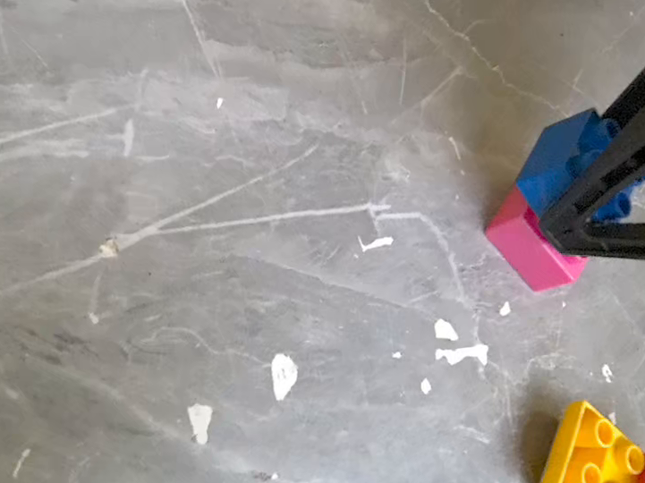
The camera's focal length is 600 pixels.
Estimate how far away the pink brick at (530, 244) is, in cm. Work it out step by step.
True size ≈ 3.5 cm
Opposite edges: (498, 212), (569, 283)
Size in pixels = √((569 - 498)² + (283 - 212)²) = 100 px
Distance from the camera = focal length · true size / size in pixels = 600 · 3.5 / 100 = 21.0 cm
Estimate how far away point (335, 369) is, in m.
0.192
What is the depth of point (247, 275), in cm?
18.7
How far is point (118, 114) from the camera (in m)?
0.181
